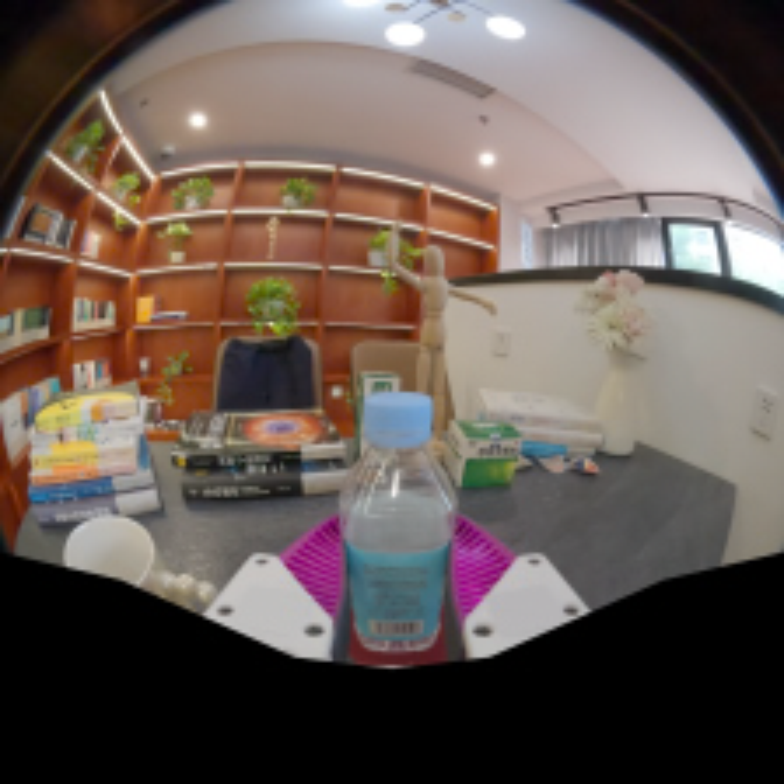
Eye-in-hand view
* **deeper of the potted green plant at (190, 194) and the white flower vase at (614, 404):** the potted green plant
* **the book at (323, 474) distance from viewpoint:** 0.348 meters
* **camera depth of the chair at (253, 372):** 0.920 meters
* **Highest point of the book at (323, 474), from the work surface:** 0.026 meters
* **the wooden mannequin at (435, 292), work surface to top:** 0.303 meters
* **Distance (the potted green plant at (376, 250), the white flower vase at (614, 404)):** 2.137 meters
